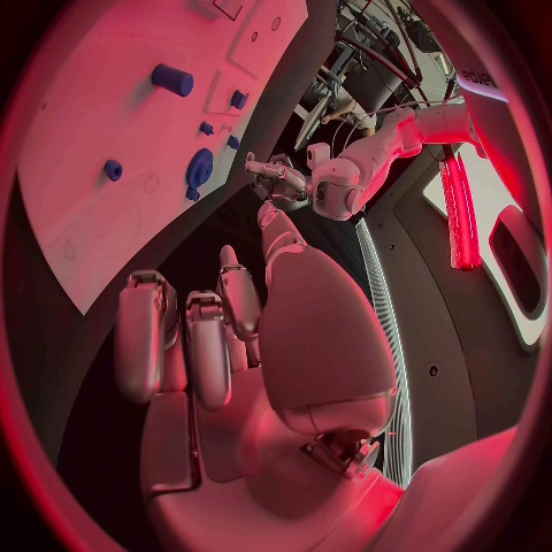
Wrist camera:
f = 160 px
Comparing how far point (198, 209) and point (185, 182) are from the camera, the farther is point (198, 209).
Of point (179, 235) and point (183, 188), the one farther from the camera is point (179, 235).
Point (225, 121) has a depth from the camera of 21.4 cm.
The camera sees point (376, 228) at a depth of 212.9 cm.
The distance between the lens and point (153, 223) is 19.5 cm.
